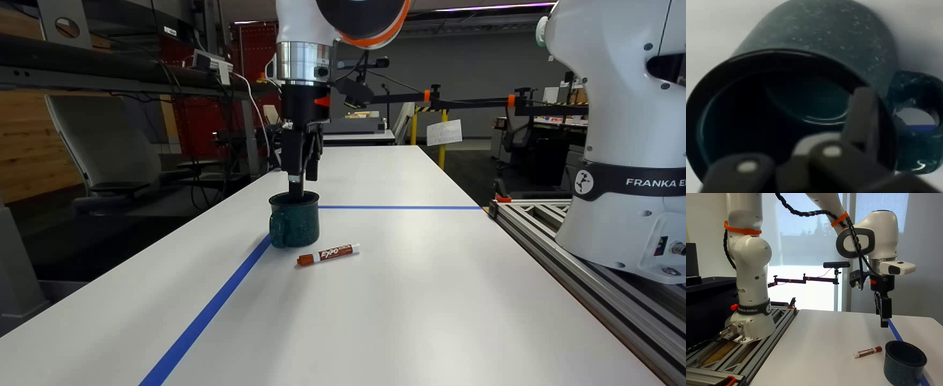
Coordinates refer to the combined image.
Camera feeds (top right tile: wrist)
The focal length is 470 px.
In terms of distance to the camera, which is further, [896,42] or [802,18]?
[896,42]

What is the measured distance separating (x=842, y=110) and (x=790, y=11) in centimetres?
7.1

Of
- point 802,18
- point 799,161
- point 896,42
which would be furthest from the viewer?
point 896,42

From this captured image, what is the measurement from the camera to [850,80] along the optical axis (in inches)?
8.22

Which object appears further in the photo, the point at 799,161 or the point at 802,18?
the point at 802,18

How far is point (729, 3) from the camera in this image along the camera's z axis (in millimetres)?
303

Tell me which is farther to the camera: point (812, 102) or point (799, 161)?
point (812, 102)

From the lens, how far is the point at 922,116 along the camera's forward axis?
0.303 metres

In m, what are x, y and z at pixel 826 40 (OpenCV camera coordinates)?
(0.006, -0.026, 0.222)

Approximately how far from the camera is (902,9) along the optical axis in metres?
0.281

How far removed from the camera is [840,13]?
258 mm

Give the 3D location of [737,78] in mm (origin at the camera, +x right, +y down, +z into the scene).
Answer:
(-33, -8, 217)

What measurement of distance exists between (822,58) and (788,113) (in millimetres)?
91

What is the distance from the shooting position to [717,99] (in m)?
0.224

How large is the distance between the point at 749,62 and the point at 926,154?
0.099 m

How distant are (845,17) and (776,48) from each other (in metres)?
0.062

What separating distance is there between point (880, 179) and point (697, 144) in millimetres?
138

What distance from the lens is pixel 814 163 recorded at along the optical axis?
0.379ft

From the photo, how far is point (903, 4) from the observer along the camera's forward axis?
0.915 ft

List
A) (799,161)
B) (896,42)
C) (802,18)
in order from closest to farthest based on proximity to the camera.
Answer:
(799,161), (802,18), (896,42)

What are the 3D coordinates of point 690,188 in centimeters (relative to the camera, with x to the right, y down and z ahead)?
(-9.0, 6.8, 38.9)

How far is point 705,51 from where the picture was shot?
1.064 ft

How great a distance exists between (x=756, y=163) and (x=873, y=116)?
4.1 centimetres
